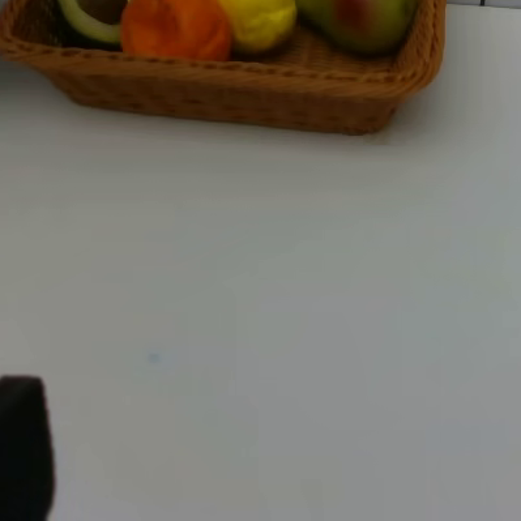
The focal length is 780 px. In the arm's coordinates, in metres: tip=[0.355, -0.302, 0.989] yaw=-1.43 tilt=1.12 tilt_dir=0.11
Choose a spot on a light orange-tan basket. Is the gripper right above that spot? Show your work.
Light orange-tan basket: pixel (311, 86)
Spot straight below the gripper: below the image
Offset right in the image ≈ -0.008 m
Offset up in the image ≈ 0.313 m
Image right, in the arm's axes = (cos(yaw), sin(yaw)) = (cos(-1.43), sin(-1.43)) = (0.140, -0.990)
Image up, in the arm's axes = (-sin(yaw), cos(yaw)) = (0.990, 0.140)
Move = offset right × image right + offset up × image up = -0.008 × (0.140, -0.990) + 0.313 × (0.990, 0.140) = (0.309, 0.052) m
New position = tip + move = (0.355, -0.302) + (0.309, 0.052) = (0.664, -0.250) m
Distance to move = √(0.309² + 0.052²) = 0.313 m
Lined up (within 0.02 m)? 0.313 ≥ 0.02, so no
